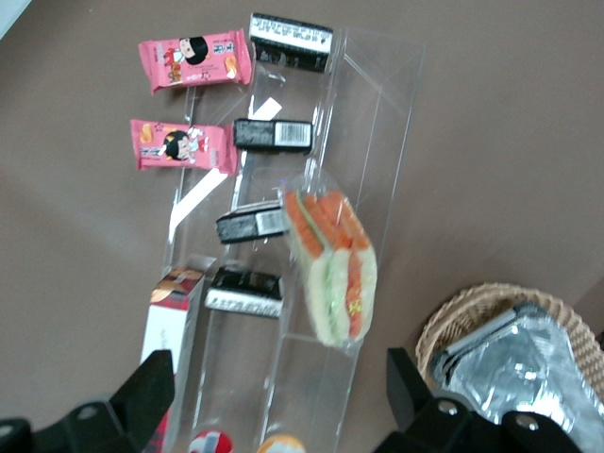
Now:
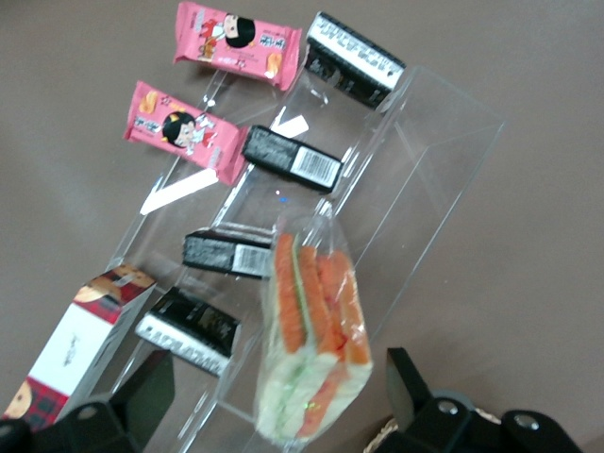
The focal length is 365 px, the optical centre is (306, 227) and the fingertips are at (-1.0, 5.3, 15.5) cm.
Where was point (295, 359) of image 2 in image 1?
[321, 262]
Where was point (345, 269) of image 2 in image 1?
[340, 199]
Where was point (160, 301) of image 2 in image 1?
[215, 278]
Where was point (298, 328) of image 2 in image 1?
[317, 244]
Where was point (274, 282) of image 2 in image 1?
[291, 225]
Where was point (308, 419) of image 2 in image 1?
[351, 317]
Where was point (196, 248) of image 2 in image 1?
[227, 228]
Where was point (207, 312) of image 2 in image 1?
[252, 276]
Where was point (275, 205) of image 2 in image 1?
[273, 176]
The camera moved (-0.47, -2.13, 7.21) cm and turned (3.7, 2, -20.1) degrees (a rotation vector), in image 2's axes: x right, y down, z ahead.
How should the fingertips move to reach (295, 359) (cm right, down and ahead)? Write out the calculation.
In image 1: (321, 262)
Lens distortion: small
Without the rotation = (321, 262) rotated by (-3.7, -2, 20.1) degrees = (291, 286)
Disparity in y = 286 - 359 = -73 px
Pixels from centre = 286 - 227 = 59 px
Depth = (focal length × move down - pixels from centre × move ahead) / disparity = (365 × (-2.13) - 59 × 7.21) / (-73) = (-777.45 - 425.39) / (-73) = -1202.84 / (-73) = 16.5 cm
Right of the camera = (x - centre x) × depth / focal length = (295 - 306) × 16.5 / 365 = -0.5 cm
Down from the camera = (y - centre y) × depth / focal length = (359 - 227) × 16.5 / 365 = 6.0 cm
From the fingertips = (right, down, depth) - fingertips = (-0.5, 6.0, 16.5) - (-1.0, 5.3, 15.5) = (0.5, 0.7, 1.0) cm
Would the fingertips close on that exact spot? maybe
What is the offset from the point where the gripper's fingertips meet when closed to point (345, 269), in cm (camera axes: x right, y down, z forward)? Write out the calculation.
In image 1: (340, 199)
Lens distortion: small
Without the rotation = (340, 199) rotated by (-3.7, -2, 20.1) degrees = (331, 233)
Disparity in y = 233 - 269 = -36 px
Pixels from centre = 233 - 227 = 6 px
Depth = (focal length × move down - pixels from centre × move ahead) / disparity = (365 × (-2.13) - 6 × 7.21) / (-36) = (-777.45 - 43.26) / (-36) = -820.71 / (-36) = 22.8 cm
Right of the camera = (x - centre x) × depth / focal length = (345 - 306) × 22.8 / 365 = 2.4 cm
Down from the camera = (y - centre y) × depth / focal length = (269 - 227) × 22.8 / 365 = 2.6 cm
From the fingertips = (right, down, depth) - fingertips = (2.4, 2.6, 22.8) - (-1.0, 5.3, 15.5) = (3.4, -2.7, 7.3) cm
Would the fingertips close on that exact spot? no
